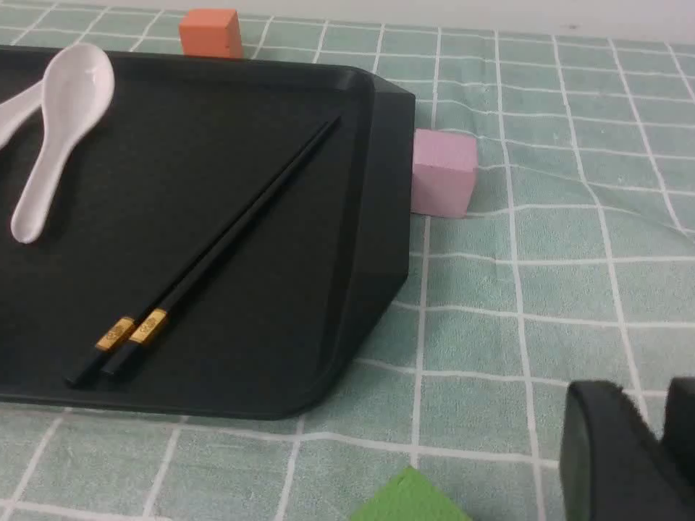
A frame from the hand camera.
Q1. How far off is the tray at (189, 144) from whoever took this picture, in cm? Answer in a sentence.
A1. From the lens, the tray at (189, 144) is about 42.6 cm away.

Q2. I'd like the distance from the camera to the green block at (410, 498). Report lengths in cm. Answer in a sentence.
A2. The distance from the camera to the green block at (410, 498) is 21.4 cm.

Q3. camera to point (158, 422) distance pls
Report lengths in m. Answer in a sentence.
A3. The camera is separated from point (158, 422) by 0.276 m.

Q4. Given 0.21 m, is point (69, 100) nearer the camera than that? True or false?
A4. False.

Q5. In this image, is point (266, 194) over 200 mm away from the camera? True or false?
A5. True.

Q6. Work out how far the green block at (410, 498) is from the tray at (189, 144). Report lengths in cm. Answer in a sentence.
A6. The distance separating the green block at (410, 498) and the tray at (189, 144) is roughly 28.8 cm.

